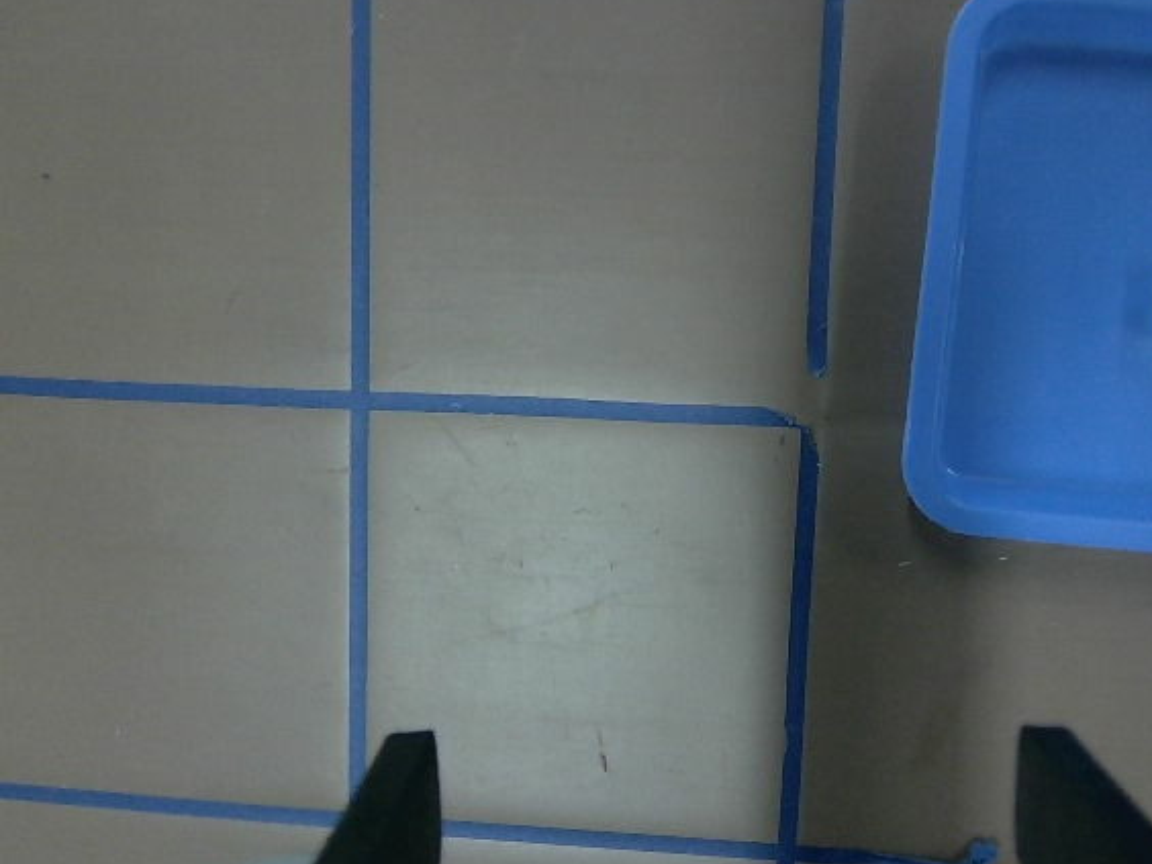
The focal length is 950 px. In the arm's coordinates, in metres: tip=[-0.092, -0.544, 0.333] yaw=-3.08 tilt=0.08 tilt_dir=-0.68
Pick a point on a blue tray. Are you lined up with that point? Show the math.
Blue tray: at (1124, 150)
Spot straight below the gripper: (727, 471)
Error right in the picture ≈ 0.198 m
Error up in the picture ≈ 0.159 m
Picture right, in the arm's axes = (cos(yaw), sin(yaw)) = (cos(-3.08), sin(-3.08)) = (-0.998, -0.062)
Picture up, in the arm's axes = (-sin(yaw), cos(yaw)) = (0.062, -0.998)
Move = error right × picture right + error up × picture up = 0.198 × (-0.998, -0.062) + 0.159 × (0.062, -0.998) = (-0.188, -0.171) m
New position = tip + move = (-0.092, -0.544) + (-0.188, -0.171) = (-0.280, -0.715) m
Distance to move = √((-0.188)² + (-0.171)²) = 0.254 m
Lined up (within 0.02 m)? 0.254 ≥ 0.02, so no
